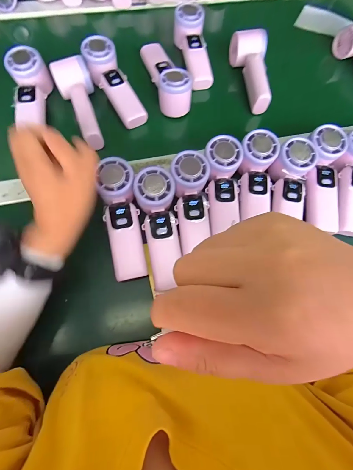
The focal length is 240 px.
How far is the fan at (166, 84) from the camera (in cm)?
42.5
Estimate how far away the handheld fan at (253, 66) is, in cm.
43.6
